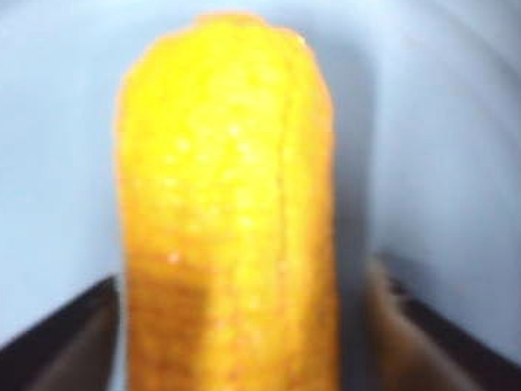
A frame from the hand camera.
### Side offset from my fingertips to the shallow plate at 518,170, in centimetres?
Right by 5.6cm.

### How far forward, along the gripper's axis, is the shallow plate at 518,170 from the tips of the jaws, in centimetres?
1.1cm.

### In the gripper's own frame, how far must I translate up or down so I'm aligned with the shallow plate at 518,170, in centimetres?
Up by 2.2cm.

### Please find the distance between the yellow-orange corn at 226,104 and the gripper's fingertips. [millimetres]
42mm.

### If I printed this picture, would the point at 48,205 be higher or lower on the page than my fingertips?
Higher.

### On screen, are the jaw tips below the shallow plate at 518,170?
Yes.

